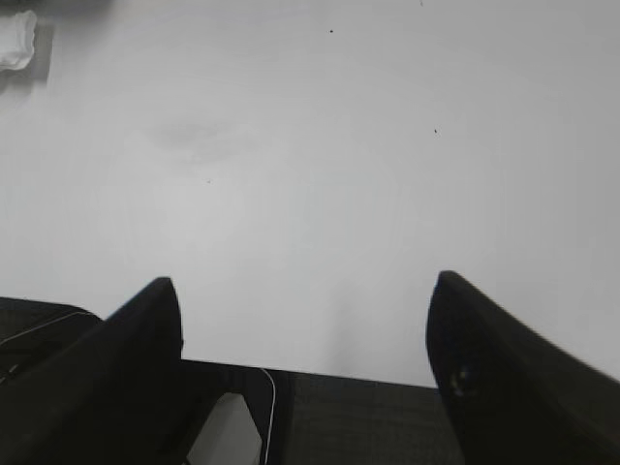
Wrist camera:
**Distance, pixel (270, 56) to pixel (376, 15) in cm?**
7.4

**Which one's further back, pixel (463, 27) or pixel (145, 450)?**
pixel (463, 27)

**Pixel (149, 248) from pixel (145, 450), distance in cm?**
21.5

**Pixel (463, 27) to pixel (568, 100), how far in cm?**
8.1

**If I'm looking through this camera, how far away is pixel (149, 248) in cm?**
30.0

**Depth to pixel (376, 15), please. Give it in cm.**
31.3

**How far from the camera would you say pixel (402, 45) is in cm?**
31.1

